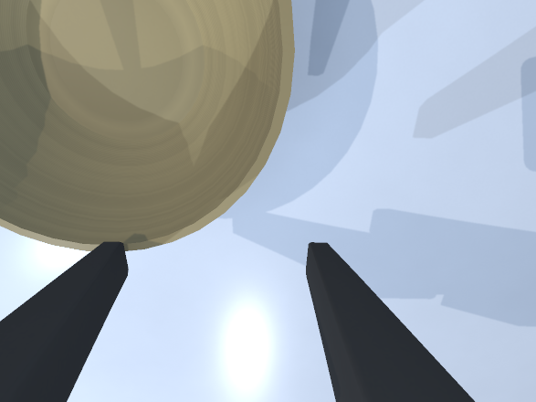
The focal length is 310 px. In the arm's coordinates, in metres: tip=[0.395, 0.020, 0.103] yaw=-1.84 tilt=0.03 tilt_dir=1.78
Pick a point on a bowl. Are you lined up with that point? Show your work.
Bowl: pixel (118, 95)
Spot straight below the gripper: (227, 197)
Error right in the picture ≈ -0.041 m
Error up in the picture ≈ 0.046 m
Picture right, in the arm's axes = (cos(yaw), sin(yaw)) = (cos(-1.84), sin(-1.84)) = (-0.266, -0.964)
Picture up, in the arm's axes = (-sin(yaw), cos(yaw)) = (0.964, -0.266)
Move = error right × picture right + error up × picture up = -0.041 × (-0.266, -0.964) + 0.046 × (0.964, -0.266) = (0.055, 0.027) m
Goal = tip + move = (0.395, 0.020) + (0.055, 0.027) = (0.450, 0.047) m
Length of the move = √(0.055² + 0.027²) = 0.061 m
Lined up (within 0.02 m)? 0.061 ≥ 0.02, so no
